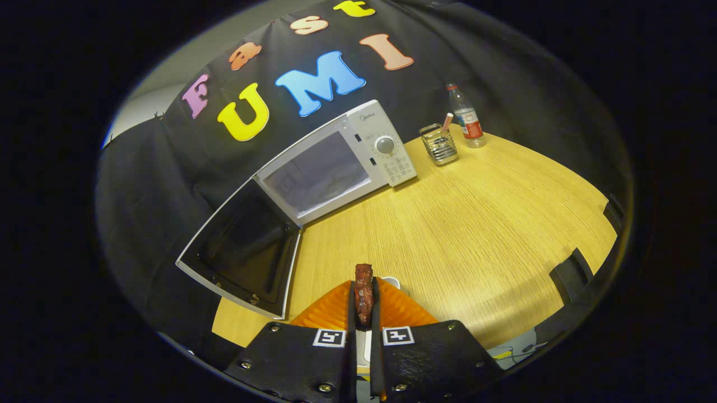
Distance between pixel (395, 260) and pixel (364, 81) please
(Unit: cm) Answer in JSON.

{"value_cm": 80.8}

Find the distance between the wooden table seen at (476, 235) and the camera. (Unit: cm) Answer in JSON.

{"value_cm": 24.5}

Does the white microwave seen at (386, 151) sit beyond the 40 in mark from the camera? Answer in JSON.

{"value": false}

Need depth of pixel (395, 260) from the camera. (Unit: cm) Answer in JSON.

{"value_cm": 29.3}

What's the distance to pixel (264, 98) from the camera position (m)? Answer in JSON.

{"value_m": 0.632}

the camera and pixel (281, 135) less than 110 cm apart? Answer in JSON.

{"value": true}

